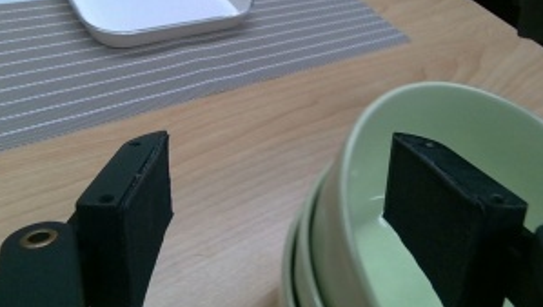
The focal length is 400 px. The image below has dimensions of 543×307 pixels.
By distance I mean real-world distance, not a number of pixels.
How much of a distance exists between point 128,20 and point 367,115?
0.26m

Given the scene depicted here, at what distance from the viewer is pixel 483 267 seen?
75 millimetres

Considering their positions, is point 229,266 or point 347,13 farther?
point 347,13

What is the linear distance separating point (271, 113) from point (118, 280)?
22.8 cm

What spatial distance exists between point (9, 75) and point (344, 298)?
25.7cm

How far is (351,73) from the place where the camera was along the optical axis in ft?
1.14

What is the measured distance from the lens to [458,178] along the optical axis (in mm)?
81

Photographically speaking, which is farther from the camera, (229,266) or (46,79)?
(46,79)

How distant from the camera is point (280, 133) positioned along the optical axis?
281 mm

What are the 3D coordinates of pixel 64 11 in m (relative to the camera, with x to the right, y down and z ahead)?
(-0.169, -0.116, 0.305)

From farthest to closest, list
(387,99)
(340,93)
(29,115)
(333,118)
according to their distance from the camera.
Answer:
(340,93) → (333,118) → (29,115) → (387,99)

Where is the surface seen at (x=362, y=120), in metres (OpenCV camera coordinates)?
(0.029, -0.011, 0.129)

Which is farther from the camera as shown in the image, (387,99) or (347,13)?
(347,13)

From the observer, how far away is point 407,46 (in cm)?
40.1

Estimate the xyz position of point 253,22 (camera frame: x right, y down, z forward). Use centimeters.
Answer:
(-1.7, -12.1, 36.1)

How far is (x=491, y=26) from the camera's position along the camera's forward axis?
477 millimetres

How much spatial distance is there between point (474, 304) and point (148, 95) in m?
0.24

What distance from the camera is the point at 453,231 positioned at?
0.08 m

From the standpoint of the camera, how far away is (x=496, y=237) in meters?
0.07

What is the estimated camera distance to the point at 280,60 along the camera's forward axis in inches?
13.19

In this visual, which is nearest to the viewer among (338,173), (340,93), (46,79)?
(338,173)

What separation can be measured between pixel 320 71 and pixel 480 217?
0.28m

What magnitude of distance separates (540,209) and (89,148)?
0.756 feet
